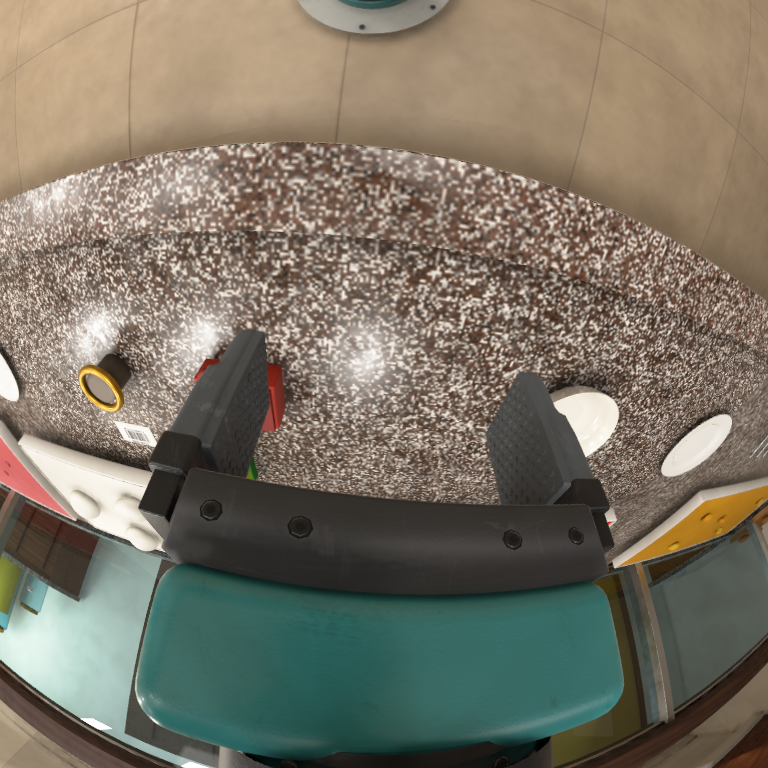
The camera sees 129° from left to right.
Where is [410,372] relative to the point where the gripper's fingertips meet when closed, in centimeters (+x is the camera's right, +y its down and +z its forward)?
(3.8, -1.9, 37.6)

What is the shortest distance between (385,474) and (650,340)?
0.571 metres

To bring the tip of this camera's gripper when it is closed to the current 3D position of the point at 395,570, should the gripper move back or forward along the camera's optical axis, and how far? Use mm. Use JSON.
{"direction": "back", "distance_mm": 76}

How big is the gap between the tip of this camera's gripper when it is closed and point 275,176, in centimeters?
29.1

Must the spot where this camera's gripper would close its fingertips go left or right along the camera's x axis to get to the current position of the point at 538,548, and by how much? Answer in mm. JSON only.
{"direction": "right", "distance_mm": 31}

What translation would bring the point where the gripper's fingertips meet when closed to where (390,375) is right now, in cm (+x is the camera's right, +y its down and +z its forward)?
(0.8, -1.5, 38.1)

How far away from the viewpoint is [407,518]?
0.209 ft

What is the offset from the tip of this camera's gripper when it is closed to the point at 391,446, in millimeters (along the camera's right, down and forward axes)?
(12, 114, 494)

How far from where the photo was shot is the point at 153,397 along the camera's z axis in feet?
1.815

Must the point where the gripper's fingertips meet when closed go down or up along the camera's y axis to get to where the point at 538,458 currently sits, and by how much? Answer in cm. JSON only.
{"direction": "down", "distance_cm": 2.2}

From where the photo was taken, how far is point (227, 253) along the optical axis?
1.250 ft

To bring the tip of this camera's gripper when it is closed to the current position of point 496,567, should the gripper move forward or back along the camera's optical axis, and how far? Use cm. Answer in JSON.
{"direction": "back", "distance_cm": 7.4}

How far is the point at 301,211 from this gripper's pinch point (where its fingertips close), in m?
0.277

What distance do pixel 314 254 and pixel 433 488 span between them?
21.64 inches

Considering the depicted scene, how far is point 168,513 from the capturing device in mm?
60

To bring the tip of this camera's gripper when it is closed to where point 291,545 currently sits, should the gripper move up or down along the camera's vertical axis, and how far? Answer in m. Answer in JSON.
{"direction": "down", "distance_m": 0.027}

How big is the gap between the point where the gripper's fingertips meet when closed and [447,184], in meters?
0.271

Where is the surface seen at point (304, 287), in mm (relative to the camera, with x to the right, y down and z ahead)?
(-102, -124, 417)

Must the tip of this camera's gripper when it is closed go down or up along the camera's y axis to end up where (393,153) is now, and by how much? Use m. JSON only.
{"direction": "up", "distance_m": 0.227}

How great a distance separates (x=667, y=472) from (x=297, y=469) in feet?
3.245
